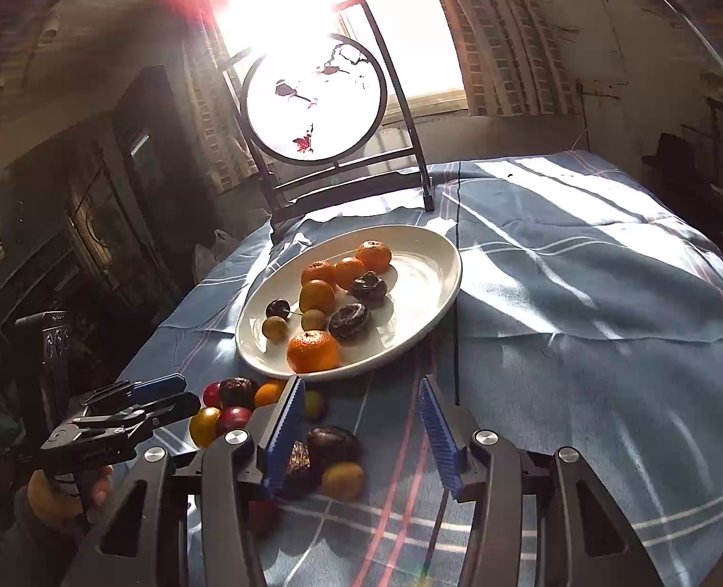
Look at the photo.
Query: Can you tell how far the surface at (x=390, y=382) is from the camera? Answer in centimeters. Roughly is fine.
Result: 23 centimeters
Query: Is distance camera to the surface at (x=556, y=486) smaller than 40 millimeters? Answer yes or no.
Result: no
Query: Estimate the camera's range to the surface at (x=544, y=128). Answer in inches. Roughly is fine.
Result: 33 inches
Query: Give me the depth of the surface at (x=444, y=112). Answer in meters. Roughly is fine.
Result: 1.00 meters
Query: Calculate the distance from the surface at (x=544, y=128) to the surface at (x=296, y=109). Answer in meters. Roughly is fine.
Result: 0.95 meters
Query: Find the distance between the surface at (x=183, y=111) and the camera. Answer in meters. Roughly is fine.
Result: 1.25 meters
